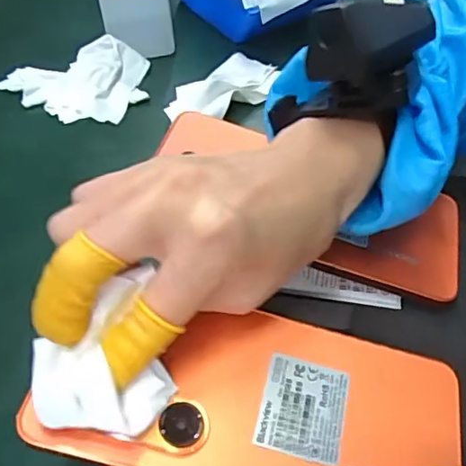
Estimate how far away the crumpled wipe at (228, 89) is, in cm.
40.9
